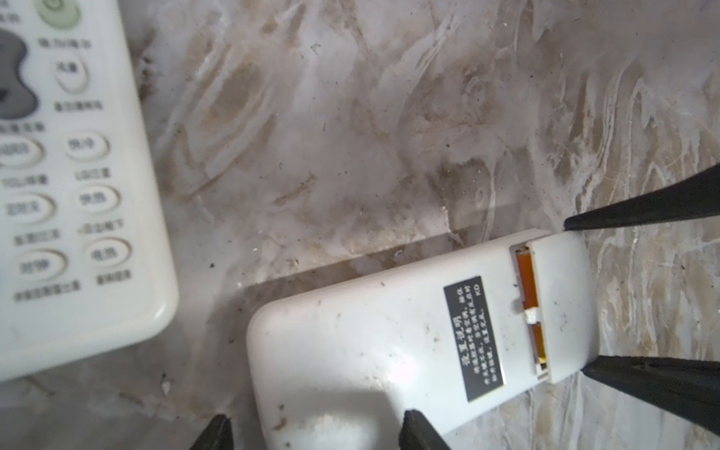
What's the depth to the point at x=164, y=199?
approximately 9.3 cm
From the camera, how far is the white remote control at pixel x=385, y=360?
approximately 10.0 cm
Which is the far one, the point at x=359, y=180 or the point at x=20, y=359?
the point at x=359, y=180
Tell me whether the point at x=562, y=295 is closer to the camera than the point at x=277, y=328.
no
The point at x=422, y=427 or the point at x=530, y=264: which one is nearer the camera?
the point at x=422, y=427
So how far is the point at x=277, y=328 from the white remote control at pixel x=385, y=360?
approximately 3.6 cm
